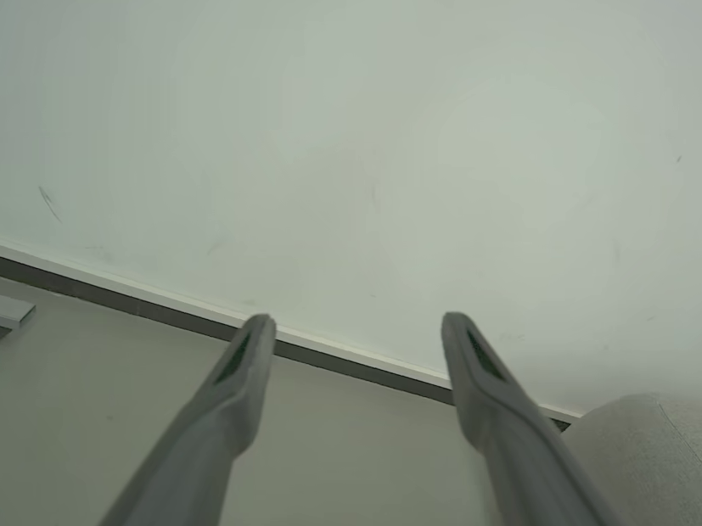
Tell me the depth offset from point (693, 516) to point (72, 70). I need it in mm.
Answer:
137
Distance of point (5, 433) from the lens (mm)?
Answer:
503
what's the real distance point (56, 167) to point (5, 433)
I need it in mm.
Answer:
386
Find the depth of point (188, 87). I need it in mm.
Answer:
580
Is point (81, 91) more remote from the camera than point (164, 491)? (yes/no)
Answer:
Yes
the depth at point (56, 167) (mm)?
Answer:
629
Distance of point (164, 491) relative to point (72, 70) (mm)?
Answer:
683
